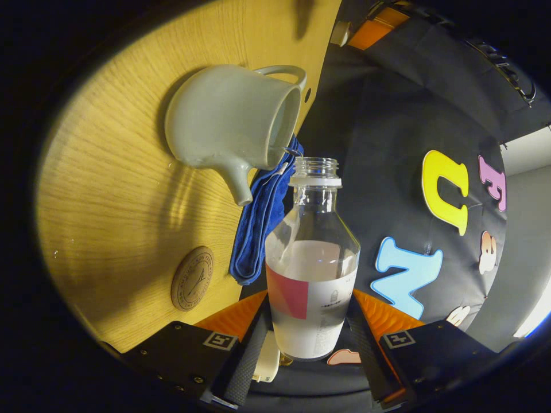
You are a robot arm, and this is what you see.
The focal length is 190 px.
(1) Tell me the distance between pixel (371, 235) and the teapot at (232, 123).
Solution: 516 mm
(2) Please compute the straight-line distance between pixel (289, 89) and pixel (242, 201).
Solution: 61 mm
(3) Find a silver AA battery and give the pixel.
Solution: Not visible
